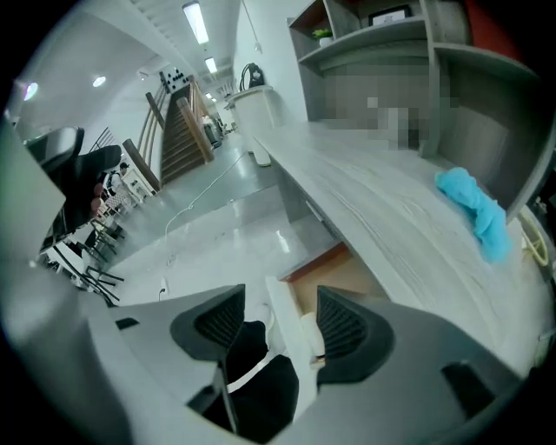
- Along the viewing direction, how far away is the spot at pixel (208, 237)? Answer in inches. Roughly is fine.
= 48
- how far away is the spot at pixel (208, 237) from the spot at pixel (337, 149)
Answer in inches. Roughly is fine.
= 53
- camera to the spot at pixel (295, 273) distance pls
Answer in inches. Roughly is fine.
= 11
